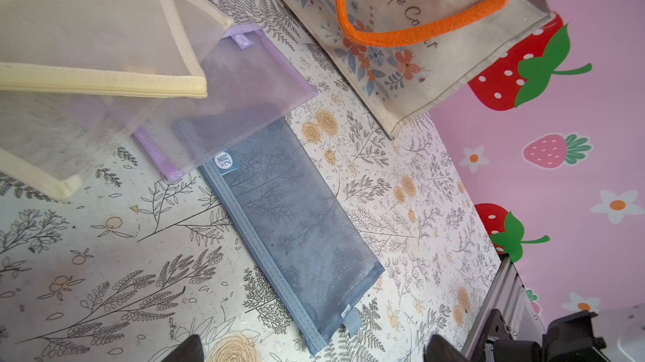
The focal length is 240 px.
1. Measuring x from the photo's centre, increasing to the right, is the round white label at (x=224, y=159)'s horizontal error positive or negative?
negative
2. Seen from the camera, to align the gripper with the round white label at (x=224, y=159), should I move the gripper left or right?
left
